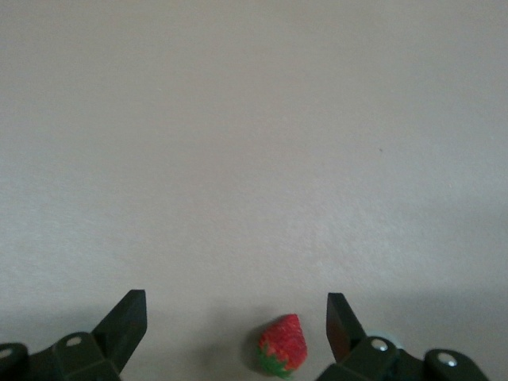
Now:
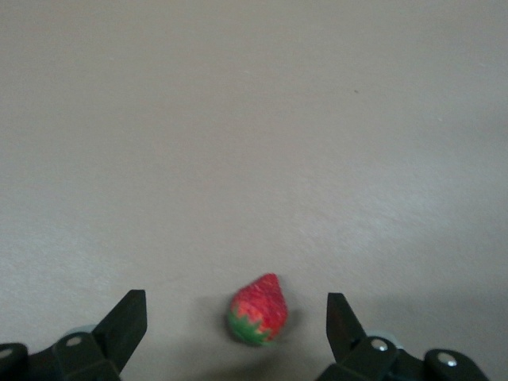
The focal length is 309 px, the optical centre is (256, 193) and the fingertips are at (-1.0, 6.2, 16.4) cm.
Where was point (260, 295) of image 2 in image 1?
[287, 338]
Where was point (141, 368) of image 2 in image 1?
out of view
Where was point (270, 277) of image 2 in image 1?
[293, 318]
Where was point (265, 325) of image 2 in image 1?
[290, 365]
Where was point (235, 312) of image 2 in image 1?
[264, 350]
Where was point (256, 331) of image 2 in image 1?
[282, 369]
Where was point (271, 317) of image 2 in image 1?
[295, 357]
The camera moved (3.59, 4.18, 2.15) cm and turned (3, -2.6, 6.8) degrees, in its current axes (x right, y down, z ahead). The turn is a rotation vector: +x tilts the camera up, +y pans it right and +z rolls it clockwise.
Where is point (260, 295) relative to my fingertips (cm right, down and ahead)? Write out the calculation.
Match in image 1: (287, 338)
Lens distortion: small
With the camera's turn undone = (287, 338) rotated by (-3, 2.6, -6.8) degrees = (321, 354)
Shift in x = 321 - 260 = 61 px
Pixels from centre = 321 - 256 = 65 px
Depth = (focal length * move right - pixels from centre * move ahead) / shift = (309 * 3.59 - 65 * 2.15) / 61 = (1109.31 - 139.75) / 61 = 969.56 / 61 = 15.9 cm
Right of the camera = (x - centre x) * depth / focal length = (260 - 256) * 15.9 / 309 = 0.2 cm
Down from the camera = (y - centre y) * depth / focal length = (295 - 193) * 15.9 / 309 = 5.2 cm
From the fingertips = (right, down, depth) - fingertips = (0.2, 5.2, 15.9) - (-1.0, 6.2, 16.4) = (1.2, -1.0, -0.5) cm
Would the fingertips close on that exact spot? yes
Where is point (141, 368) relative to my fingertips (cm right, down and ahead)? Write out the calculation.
Match in image 1: out of view, so can't triangulate
Depth ~ 17.1 cm
Right of the camera = (x - centre x) * depth / focal length = (141 - 256) * 17.1 / 309 = -6.4 cm
Down from the camera = (y - centre y) * depth / focal length = (368 - 193) * 17.1 / 309 = 9.7 cm
From the fingertips = (right, down, depth) - fingertips = (-6.4, 9.7, 17.1) - (-1.0, 6.2, 16.4) = (-5.4, 3.5, 0.7) cm
Would the fingertips close on that exact spot? no
